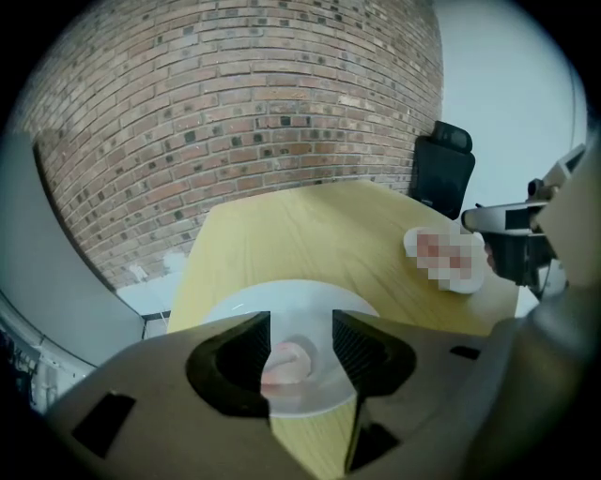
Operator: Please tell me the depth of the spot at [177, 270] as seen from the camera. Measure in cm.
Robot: 65.5 centimeters
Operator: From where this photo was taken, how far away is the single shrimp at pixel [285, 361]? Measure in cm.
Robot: 10.4 centimeters
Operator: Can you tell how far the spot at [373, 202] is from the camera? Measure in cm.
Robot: 35.5 centimeters
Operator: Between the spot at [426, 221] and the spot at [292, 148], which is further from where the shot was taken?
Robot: the spot at [292, 148]
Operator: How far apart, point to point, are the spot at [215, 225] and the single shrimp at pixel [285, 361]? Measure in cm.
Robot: 31.9 centimeters
